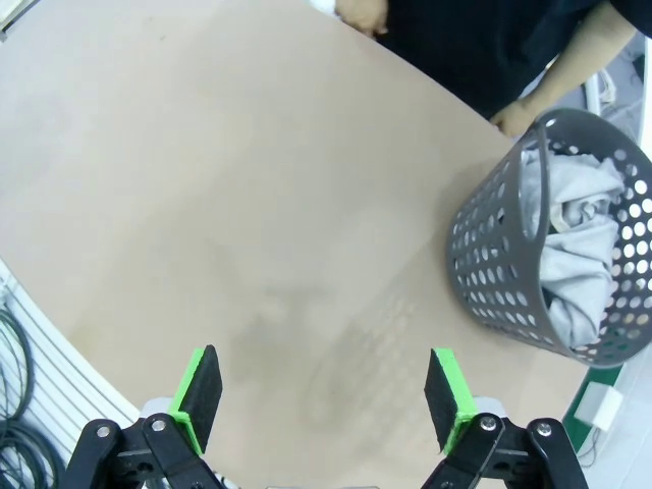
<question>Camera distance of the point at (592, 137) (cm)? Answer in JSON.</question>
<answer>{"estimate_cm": 28.4}</answer>
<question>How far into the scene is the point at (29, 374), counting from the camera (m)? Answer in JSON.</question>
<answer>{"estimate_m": 0.475}</answer>
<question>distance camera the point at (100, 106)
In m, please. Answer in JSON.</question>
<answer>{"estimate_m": 0.423}</answer>
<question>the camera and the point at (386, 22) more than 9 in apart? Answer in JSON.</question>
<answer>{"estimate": true}</answer>
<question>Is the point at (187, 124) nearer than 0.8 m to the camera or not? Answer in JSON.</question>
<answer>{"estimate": true}</answer>
